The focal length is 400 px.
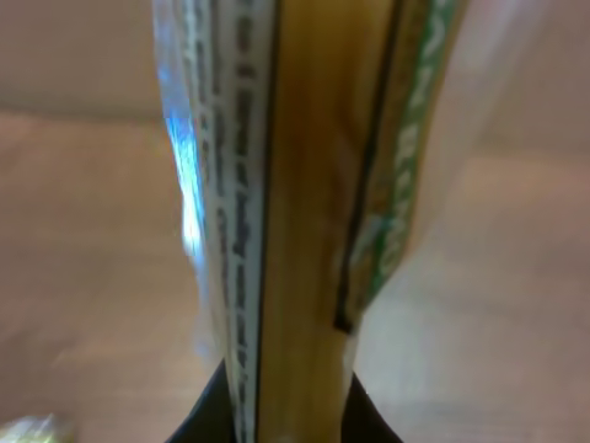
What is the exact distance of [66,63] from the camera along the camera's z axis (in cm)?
41.3

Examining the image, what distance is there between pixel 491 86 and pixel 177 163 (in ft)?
1.05

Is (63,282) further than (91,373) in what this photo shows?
Yes

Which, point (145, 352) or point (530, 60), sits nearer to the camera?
point (530, 60)

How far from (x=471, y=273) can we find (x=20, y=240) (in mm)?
464

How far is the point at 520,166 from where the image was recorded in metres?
0.41

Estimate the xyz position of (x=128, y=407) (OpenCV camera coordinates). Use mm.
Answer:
(-148, 166, 349)

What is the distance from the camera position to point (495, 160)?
41.4 centimetres

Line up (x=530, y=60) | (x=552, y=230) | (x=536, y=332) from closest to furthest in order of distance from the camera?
(x=530, y=60) → (x=536, y=332) → (x=552, y=230)

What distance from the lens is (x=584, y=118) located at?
0.37 m

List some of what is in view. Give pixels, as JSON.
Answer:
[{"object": "pasta pack", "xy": [300, 209]}]

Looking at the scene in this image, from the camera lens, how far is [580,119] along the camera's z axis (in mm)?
375

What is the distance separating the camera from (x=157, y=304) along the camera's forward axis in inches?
15.07

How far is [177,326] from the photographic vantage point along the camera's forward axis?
37.3 centimetres

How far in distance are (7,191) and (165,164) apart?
188 mm

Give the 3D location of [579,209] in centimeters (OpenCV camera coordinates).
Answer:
(27.3, -1.1, 38.7)

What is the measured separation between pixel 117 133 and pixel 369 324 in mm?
356

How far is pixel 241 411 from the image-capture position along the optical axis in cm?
6.4
